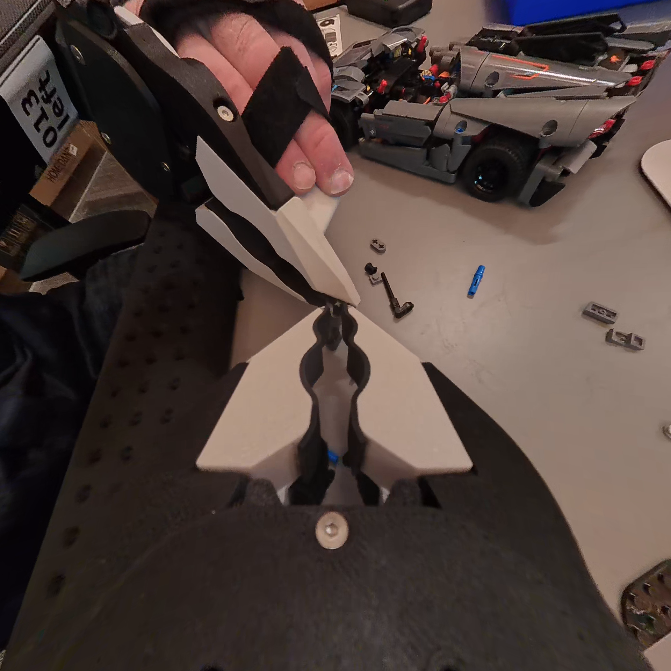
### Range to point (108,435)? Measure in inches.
7.3

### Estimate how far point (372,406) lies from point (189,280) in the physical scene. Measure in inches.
8.3

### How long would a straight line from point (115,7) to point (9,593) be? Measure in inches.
17.7

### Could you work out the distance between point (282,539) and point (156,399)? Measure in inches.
7.1

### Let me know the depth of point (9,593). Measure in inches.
10.3

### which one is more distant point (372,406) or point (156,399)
point (156,399)

